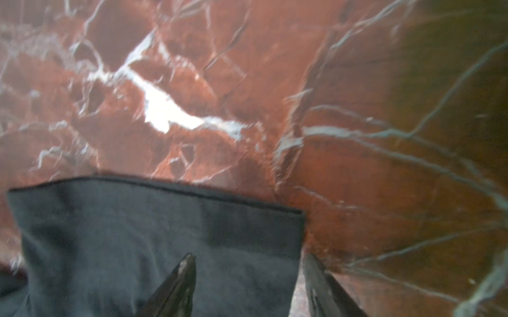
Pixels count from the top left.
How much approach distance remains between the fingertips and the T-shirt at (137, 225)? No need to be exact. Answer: 0.03 meters
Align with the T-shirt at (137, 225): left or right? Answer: Left
